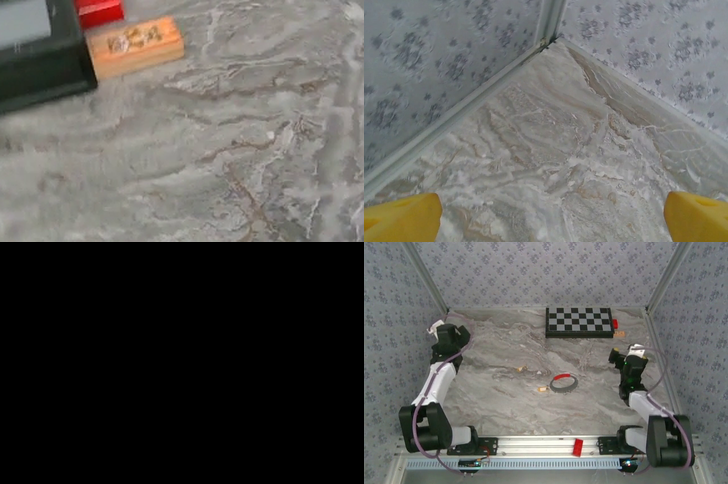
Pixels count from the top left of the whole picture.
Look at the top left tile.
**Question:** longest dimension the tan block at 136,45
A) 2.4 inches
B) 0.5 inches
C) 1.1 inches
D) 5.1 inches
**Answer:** A

